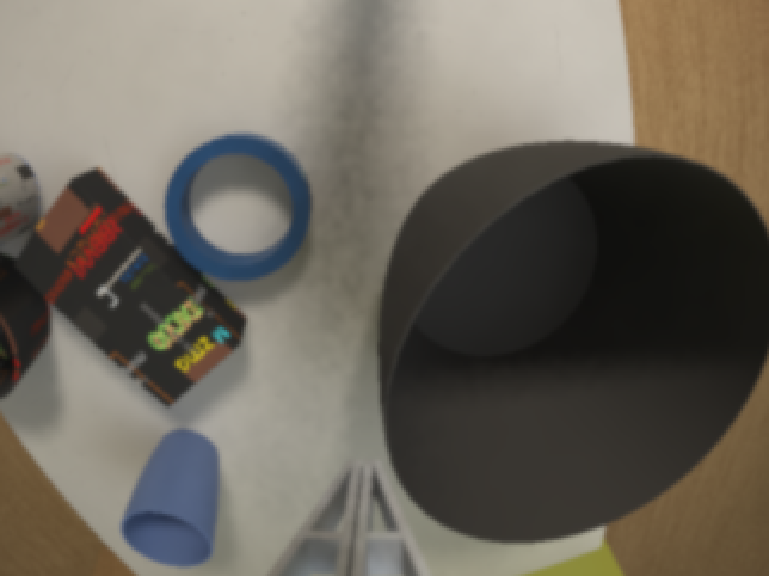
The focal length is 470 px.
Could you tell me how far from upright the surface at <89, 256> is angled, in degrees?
Approx. 90 deg
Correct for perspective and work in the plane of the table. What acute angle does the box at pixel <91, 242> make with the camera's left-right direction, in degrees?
Approx. 52 deg
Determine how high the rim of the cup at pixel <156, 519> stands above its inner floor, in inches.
Approx. 3.9 inches
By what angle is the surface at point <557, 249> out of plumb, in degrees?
Approx. 90 deg
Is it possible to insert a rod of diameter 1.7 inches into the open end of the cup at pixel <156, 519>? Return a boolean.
True
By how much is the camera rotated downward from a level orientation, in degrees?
Approx. 65 deg
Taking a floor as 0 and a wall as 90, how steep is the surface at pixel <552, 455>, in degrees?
Approx. 83 deg
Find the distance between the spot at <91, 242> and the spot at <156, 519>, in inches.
Approx. 9.8 inches
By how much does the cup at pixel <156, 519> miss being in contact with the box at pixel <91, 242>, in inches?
Approx. 2.0 inches
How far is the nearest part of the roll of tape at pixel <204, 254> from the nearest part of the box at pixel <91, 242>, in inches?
Approx. 0.4 inches
